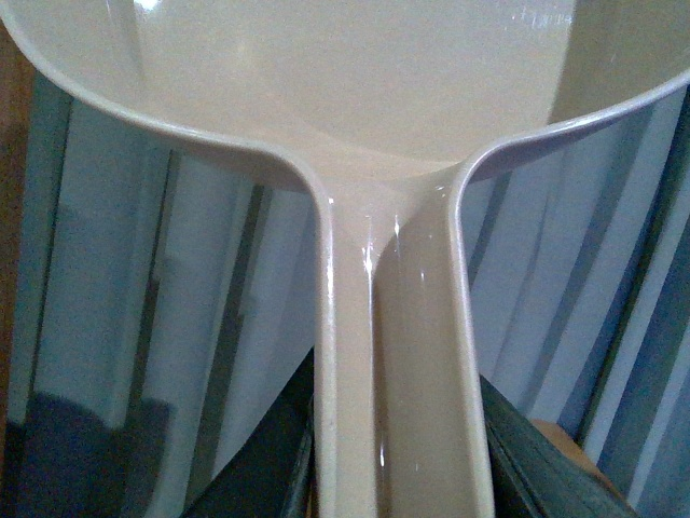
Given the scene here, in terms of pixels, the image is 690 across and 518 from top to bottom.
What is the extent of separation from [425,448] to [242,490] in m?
0.03

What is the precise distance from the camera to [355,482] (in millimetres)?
74

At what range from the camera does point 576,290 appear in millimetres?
691

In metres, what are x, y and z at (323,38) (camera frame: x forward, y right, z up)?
(0.170, -0.008, 0.090)

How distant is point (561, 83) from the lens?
165 mm

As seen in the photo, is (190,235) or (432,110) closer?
(432,110)

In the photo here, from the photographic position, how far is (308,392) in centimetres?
8.1

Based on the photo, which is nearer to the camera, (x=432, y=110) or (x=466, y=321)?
(x=466, y=321)

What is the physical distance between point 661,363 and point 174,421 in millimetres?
803

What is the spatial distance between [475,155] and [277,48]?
121 mm

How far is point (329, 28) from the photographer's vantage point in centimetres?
17.1

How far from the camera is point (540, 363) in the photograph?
718mm

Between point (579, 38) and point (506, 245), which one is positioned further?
point (506, 245)

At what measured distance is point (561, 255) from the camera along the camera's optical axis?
668mm

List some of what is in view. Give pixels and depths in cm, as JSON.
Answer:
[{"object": "pale pinkish-grey dustpan", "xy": [356, 97], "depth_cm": 16.6}]

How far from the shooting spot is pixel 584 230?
0.66 m

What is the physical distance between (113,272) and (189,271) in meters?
0.10

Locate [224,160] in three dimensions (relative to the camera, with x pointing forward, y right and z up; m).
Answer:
(0.101, -0.028, 0.025)
